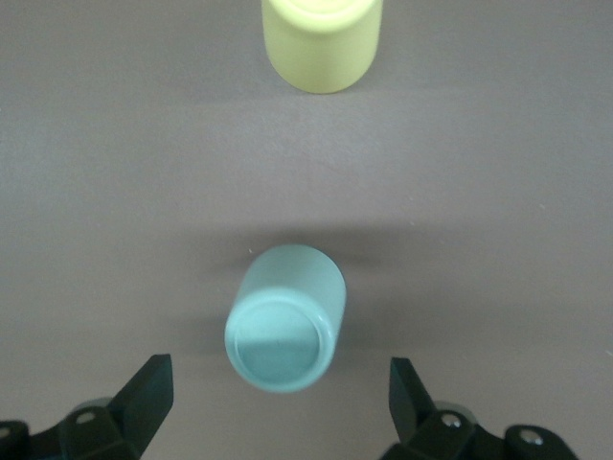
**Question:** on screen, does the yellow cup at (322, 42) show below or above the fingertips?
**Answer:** Above.

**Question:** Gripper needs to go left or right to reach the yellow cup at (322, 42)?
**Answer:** right

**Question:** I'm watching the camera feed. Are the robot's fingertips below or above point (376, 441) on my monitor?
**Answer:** Above.

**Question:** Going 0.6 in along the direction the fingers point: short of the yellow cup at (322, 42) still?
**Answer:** Yep.

